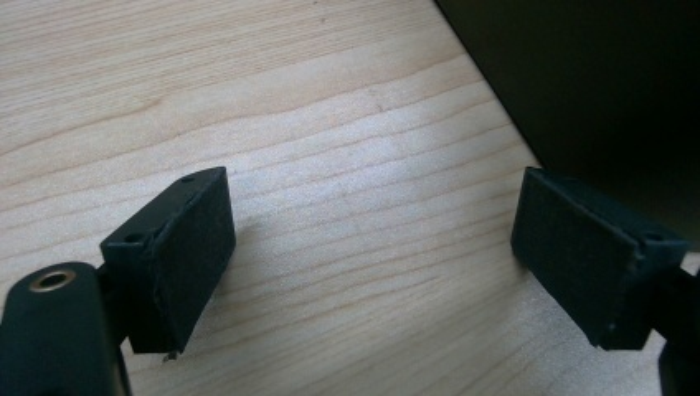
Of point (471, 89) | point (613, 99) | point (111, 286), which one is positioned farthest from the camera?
point (471, 89)

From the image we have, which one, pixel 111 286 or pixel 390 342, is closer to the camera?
pixel 111 286

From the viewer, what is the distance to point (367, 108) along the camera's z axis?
121 millimetres

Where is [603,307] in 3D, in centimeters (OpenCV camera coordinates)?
(4.7, 2.0, 6.6)

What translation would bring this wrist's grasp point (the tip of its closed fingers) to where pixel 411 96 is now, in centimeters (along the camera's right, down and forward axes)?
(1.7, -3.0, 1.6)

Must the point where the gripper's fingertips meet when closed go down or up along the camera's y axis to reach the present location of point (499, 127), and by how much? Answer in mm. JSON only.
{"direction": "up", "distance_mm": 19}

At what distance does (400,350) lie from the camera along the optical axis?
0.090 metres

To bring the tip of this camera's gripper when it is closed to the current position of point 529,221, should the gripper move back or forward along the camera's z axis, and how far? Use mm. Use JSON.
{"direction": "back", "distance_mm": 21}

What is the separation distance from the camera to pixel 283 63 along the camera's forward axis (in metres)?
0.128

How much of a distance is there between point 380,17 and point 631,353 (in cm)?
13.4

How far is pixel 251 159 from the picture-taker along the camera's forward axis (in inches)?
4.41

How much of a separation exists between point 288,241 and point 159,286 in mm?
43

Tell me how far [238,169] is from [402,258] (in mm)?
56

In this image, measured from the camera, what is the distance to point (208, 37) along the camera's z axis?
5.25 inches

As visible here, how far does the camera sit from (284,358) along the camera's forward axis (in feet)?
0.291

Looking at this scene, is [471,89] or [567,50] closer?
[567,50]

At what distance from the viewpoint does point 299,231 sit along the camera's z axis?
10.3cm

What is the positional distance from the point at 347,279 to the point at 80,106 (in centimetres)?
10.7

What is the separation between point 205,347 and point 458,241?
0.073m

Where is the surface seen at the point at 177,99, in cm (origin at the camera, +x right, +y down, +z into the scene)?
(-5.9, -3.3, 12.1)

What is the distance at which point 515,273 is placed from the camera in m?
0.099

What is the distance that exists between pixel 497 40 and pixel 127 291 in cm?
12.0

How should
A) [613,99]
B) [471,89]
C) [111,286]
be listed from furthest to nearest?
[471,89], [613,99], [111,286]

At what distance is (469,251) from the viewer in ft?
0.331

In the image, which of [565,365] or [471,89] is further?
[471,89]

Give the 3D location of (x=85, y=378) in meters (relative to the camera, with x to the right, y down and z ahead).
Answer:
(-0.032, 0.022, 0.043)

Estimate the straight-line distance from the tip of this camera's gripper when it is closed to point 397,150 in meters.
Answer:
0.016
